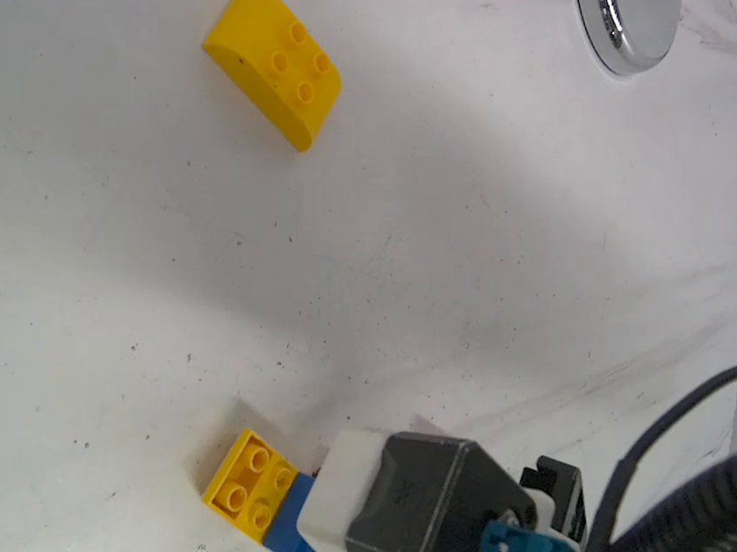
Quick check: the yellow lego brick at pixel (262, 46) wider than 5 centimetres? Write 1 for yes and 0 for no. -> 0
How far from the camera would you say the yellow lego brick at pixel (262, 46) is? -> 0.246 metres.
